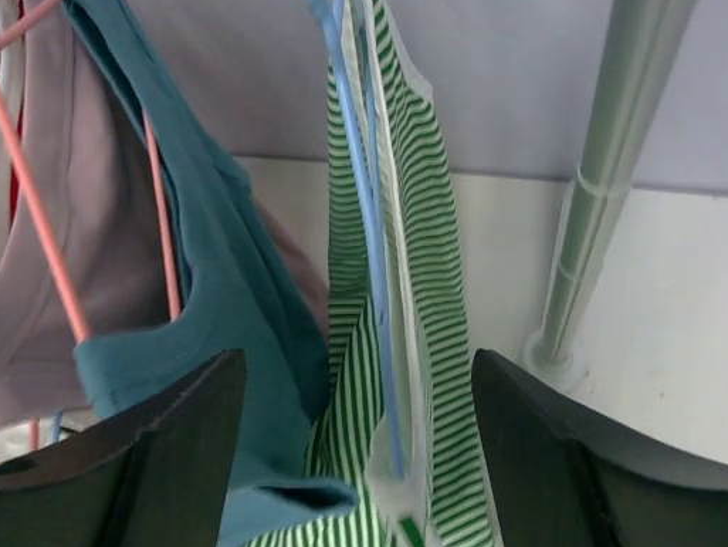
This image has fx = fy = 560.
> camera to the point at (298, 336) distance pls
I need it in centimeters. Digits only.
50.2
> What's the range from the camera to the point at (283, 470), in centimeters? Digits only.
35.6
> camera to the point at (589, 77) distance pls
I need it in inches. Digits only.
18.0
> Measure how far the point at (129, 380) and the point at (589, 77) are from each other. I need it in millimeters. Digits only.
423
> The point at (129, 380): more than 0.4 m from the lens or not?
nope
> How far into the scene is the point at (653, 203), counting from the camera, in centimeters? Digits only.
57.6
